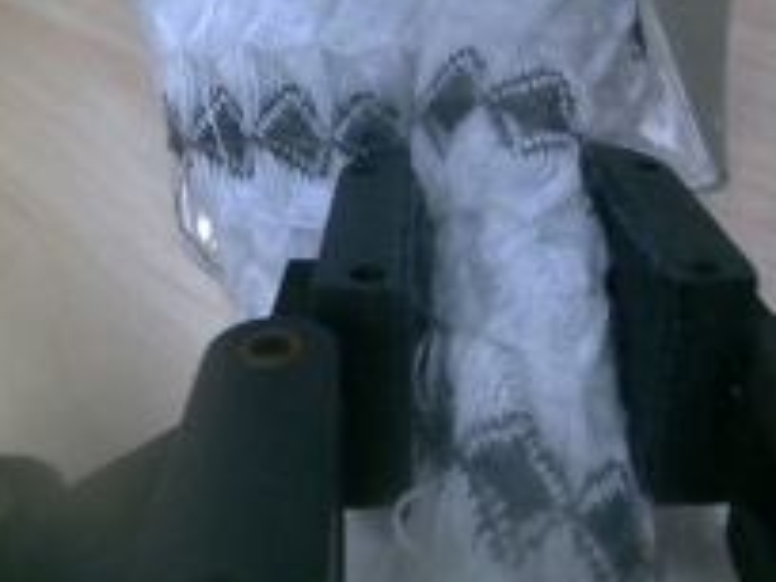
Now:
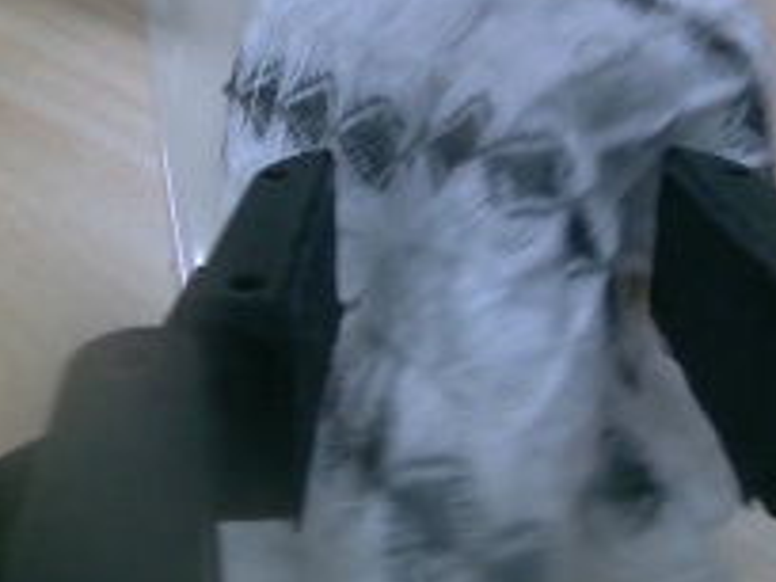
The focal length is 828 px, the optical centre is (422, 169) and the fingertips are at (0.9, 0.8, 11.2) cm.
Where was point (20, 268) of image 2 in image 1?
[69, 185]
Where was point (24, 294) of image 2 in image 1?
[73, 210]
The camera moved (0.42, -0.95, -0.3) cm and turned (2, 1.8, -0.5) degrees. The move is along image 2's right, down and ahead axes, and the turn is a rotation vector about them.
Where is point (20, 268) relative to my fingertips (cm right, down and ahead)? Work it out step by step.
Same point in image 1: (69, 185)
Lens distortion: small
Without the rotation = (69, 185) rotated by (-2, -1.8, 0.5) degrees = (37, 211)
Shift in y = 211 - 268 = -57 px
Pixels from centre = 211 - 169 = 42 px
Depth = (focal length * move down - pixels from centre * move ahead) / shift = (828 * (-0.95) - 42 * (-0.3)) / (-57) = (-786.6 - (-12.6)) / (-57) = -774 / (-57) = 13.6 cm
Right of the camera = (x - centre x) * depth / focal length = (20 - 422) * 13.6 / 828 = -6.6 cm
Down from the camera = (y - centre y) * depth / focal length = (268 - 169) * 13.6 / 828 = 1.6 cm
From the fingertips = (right, down, depth) - fingertips = (-6.6, 1.6, 13.6) - (0.9, 0.8, 11.2) = (-7.5, 0.8, 2.4) cm
Would closing now pinch that exact spot? no
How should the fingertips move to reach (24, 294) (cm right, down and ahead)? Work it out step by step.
Same point in image 1: (73, 210)
Lens distortion: small
Without the rotation = (73, 210) rotated by (-2, -1.8, 0.5) degrees = (41, 237)
Shift in y = 237 - 294 = -57 px
Pixels from centre = 237 - 169 = 68 px
Depth = (focal length * move down - pixels from centre * move ahead) / shift = (828 * (-0.95) - 68 * (-0.3)) / (-57) = (-786.6 - (-20.4)) / (-57) = -766.2 / (-57) = 13.4 cm
Right of the camera = (x - centre x) * depth / focal length = (24 - 422) * 13.4 / 828 = -6.4 cm
Down from the camera = (y - centre y) * depth / focal length = (294 - 169) * 13.4 / 828 = 2.0 cm
From the fingertips = (right, down, depth) - fingertips = (-6.4, 2.0, 13.4) - (0.9, 0.8, 11.2) = (-7.3, 1.2, 2.2) cm
Would closing now pinch that exact spot? no
